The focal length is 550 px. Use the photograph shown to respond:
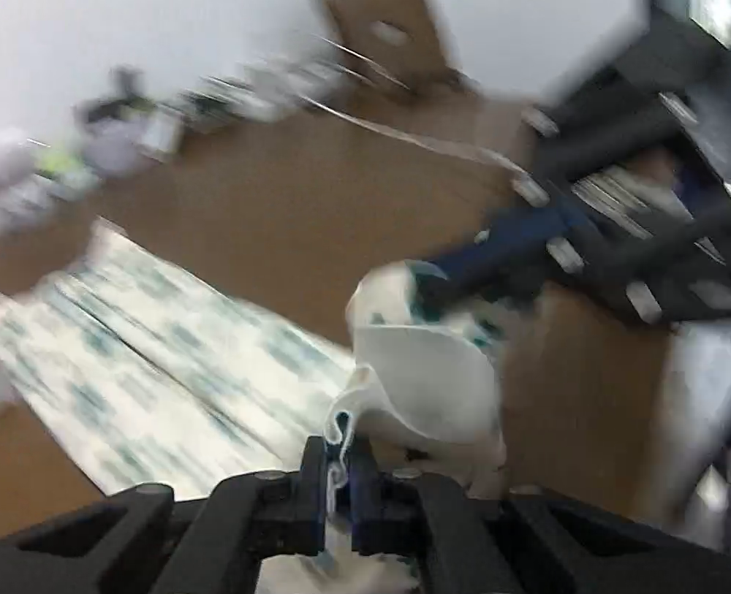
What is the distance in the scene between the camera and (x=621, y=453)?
257 mm

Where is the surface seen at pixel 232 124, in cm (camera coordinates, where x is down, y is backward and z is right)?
(-26.7, -79.9, -20.2)

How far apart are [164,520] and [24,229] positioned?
66.7cm

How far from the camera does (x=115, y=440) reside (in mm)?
300

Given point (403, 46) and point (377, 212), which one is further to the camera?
point (403, 46)

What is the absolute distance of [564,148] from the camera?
15.3cm

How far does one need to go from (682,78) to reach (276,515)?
0.161 metres

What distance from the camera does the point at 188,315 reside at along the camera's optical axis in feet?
1.276

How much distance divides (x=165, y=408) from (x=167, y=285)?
13.6cm

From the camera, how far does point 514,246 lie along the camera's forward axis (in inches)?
5.66

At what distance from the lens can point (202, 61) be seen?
2.682 ft

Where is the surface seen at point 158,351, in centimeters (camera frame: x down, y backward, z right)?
(3.8, -36.2, -14.4)

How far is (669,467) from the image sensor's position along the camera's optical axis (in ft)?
0.794

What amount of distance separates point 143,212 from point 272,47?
0.402 m

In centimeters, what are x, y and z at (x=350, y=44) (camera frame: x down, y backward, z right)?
(-43.3, -86.7, -2.2)

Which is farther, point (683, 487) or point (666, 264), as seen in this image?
point (683, 487)

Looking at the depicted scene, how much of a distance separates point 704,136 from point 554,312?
23.8cm

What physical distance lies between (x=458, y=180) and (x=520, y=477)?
348 mm

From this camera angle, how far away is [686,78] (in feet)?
0.444

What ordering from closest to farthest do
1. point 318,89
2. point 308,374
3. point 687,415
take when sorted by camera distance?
1. point 687,415
2. point 308,374
3. point 318,89

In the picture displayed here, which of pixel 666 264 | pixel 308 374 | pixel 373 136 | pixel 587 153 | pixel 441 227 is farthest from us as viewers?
pixel 373 136

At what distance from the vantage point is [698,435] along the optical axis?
0.253m

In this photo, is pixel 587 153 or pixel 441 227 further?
pixel 441 227
